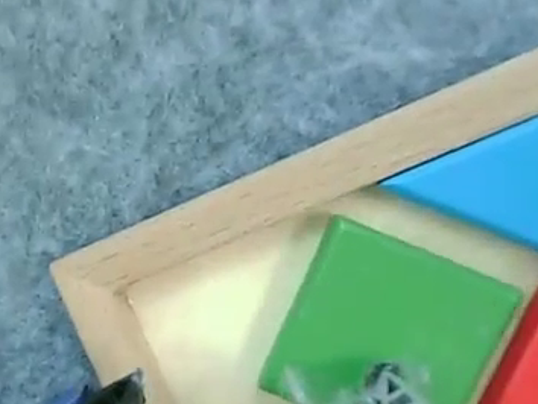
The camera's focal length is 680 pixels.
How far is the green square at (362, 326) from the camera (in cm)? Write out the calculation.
True size ≈ 3.5 cm
Edge pixels: (296, 299), (482, 376)
Size in pixels = √((482 - 296)² + (376 - 299)²) = 201 px
Depth = focal length · true size / size in pixels = 680 · 3.5 / 201 = 11.8 cm
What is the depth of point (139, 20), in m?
0.125
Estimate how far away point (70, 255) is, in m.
0.128
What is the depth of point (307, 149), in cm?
12.1
